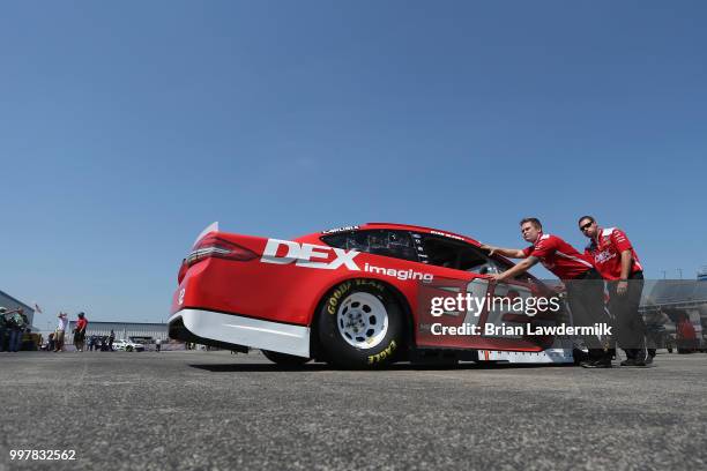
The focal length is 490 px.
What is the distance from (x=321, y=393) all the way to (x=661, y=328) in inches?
271

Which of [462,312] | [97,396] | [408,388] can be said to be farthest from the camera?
[462,312]

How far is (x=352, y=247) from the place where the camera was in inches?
185

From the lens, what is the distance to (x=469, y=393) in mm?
2301

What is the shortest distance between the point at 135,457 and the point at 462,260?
14.6ft

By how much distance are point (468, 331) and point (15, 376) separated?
12.1ft

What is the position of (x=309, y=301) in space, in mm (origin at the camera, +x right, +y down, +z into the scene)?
(-391, 584, 4320)

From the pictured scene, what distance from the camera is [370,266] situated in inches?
180

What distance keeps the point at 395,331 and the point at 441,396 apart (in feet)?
7.78

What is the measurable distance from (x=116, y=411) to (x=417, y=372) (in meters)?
2.86

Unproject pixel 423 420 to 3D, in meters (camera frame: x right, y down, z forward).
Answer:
(0.21, 0.56, 1.50)

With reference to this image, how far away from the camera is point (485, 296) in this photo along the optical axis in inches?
196

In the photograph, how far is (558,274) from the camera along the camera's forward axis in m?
5.55

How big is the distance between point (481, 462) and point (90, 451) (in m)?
0.86

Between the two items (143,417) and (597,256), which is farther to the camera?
(597,256)

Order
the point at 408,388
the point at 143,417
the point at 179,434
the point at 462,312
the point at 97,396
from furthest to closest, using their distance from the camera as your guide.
the point at 462,312
the point at 408,388
the point at 97,396
the point at 143,417
the point at 179,434

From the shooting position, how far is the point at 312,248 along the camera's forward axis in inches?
177

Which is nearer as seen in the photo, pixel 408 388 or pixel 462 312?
pixel 408 388

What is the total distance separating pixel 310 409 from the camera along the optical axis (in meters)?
1.75

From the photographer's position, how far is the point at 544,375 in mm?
3660

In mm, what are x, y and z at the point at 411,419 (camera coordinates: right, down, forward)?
(180, 569, 1518)

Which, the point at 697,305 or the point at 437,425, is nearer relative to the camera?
the point at 437,425

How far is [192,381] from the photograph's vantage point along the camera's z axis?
2.84 metres
